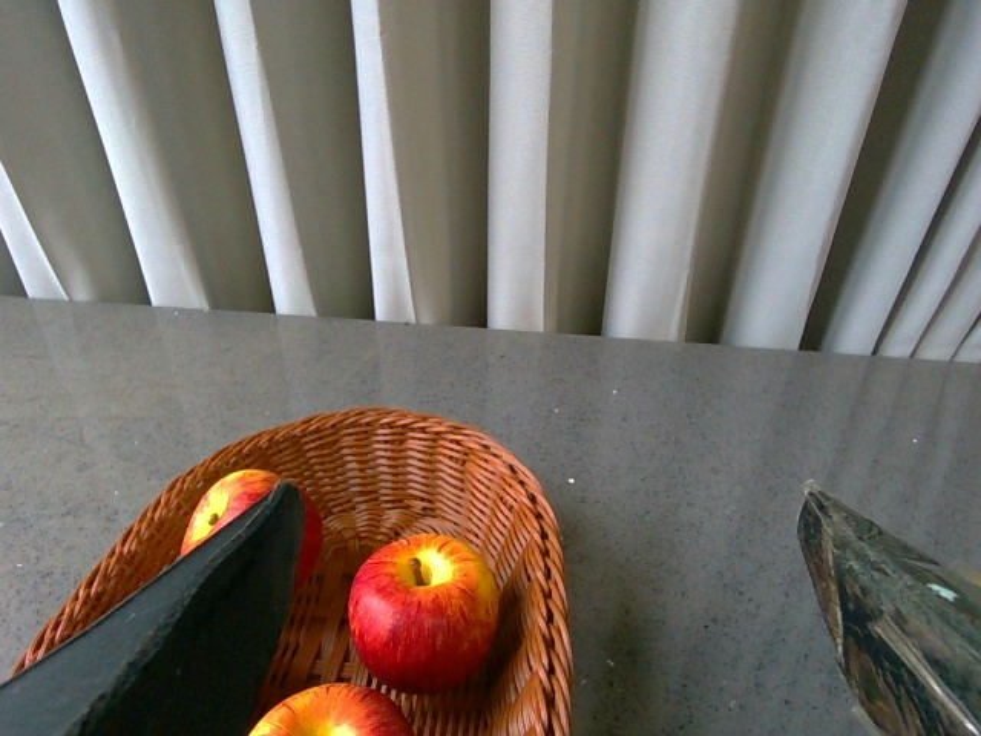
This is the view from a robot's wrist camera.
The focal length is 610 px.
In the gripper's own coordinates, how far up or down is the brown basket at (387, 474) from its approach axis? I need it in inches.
Down by 8.1 inches
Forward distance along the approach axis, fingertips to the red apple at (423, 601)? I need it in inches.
Around 4.3 inches
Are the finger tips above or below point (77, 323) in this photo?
Below
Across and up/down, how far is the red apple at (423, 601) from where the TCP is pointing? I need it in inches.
Left by 1.5 inches / down by 6.2 inches
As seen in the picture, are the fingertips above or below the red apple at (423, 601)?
Above
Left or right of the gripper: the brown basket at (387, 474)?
Left
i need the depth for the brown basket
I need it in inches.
Around 16.9 inches
